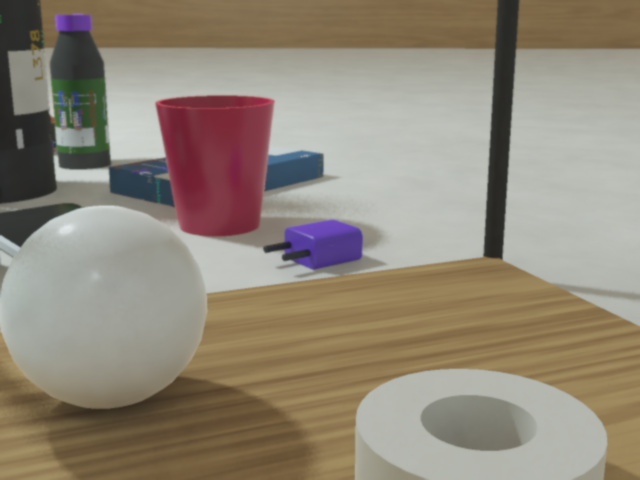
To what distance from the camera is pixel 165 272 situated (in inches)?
10.02

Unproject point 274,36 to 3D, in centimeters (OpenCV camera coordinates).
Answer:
(-15.0, -67.2, 272.2)

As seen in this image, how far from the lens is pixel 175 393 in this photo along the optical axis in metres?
0.29

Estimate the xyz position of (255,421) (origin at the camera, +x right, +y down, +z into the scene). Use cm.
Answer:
(-2.1, 5.9, 26.8)

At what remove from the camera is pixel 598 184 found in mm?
679

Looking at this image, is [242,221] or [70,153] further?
[70,153]

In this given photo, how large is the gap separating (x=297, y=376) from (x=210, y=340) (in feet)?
0.16

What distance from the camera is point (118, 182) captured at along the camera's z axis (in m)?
0.64

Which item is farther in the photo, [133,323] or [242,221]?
[242,221]

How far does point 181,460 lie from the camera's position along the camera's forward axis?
0.804 feet

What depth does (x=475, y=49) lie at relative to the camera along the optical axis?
104.82 inches

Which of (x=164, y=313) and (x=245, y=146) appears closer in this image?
(x=164, y=313)

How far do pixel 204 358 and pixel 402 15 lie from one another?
251.5 cm

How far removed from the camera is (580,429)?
8.83 inches

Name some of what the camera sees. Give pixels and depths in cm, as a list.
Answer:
- cup (216, 160): 50.6 cm
- charger (320, 244): 45.5 cm

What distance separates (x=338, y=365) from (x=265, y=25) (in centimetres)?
252.7

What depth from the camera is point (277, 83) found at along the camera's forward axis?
1535mm

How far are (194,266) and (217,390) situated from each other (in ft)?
0.16
